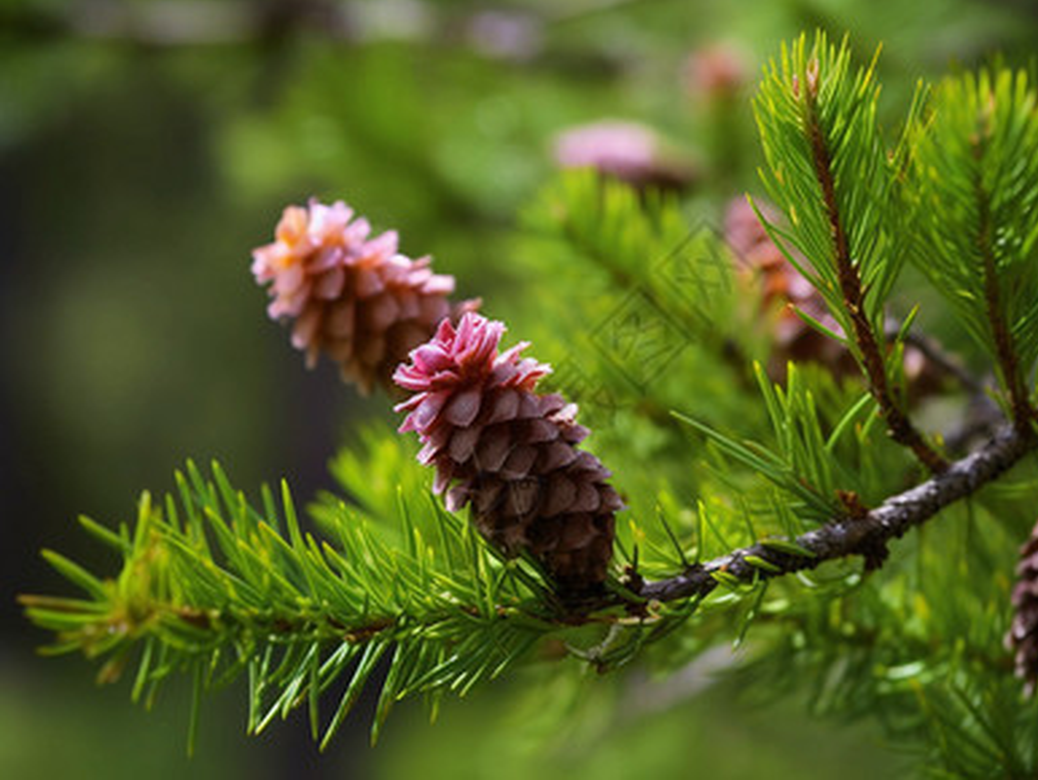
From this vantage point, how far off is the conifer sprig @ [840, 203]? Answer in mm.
295 millimeters
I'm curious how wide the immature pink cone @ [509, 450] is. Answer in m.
0.028 meters
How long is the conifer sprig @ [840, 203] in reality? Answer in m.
0.078 meters
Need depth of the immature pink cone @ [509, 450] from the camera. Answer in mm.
298 millimeters
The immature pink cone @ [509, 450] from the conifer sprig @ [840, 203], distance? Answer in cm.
7.1 centimeters
